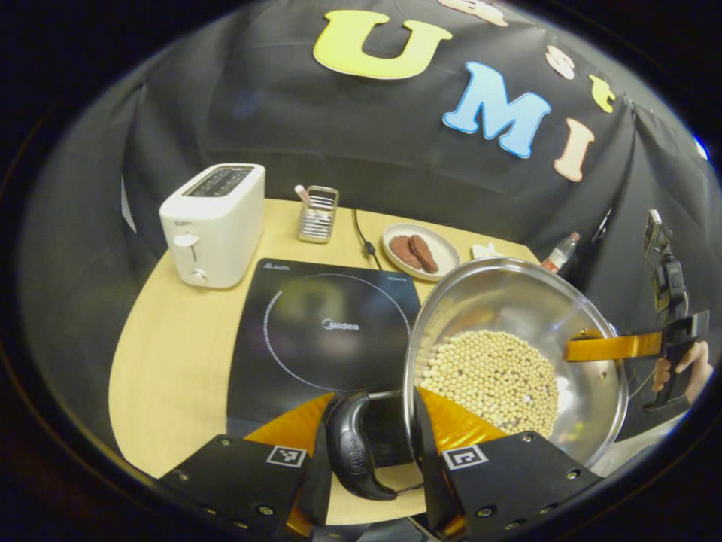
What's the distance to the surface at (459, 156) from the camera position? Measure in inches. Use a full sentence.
The surface at (459, 156) is at a depth of 13.8 inches.
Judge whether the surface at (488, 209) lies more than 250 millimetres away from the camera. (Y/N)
Y
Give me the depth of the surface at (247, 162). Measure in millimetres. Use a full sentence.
From where the picture was taken, the surface at (247, 162) is about 331 millimetres away.
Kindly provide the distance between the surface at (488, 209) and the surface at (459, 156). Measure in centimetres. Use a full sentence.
The estimated distance from the surface at (459, 156) to the surface at (488, 209) is 16.0 centimetres.
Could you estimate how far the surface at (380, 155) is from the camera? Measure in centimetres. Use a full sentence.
Along the camera's viewing axis, the surface at (380, 155) is 35.0 centimetres out.
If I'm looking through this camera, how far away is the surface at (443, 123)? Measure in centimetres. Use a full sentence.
Along the camera's viewing axis, the surface at (443, 123) is 30.4 centimetres out.
